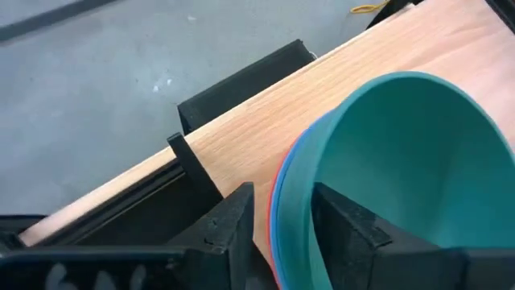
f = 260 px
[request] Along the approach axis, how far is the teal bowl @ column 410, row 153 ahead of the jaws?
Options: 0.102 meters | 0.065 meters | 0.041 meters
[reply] 0.065 meters
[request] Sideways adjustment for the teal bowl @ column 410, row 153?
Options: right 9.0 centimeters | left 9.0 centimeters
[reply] right 9.0 centimeters
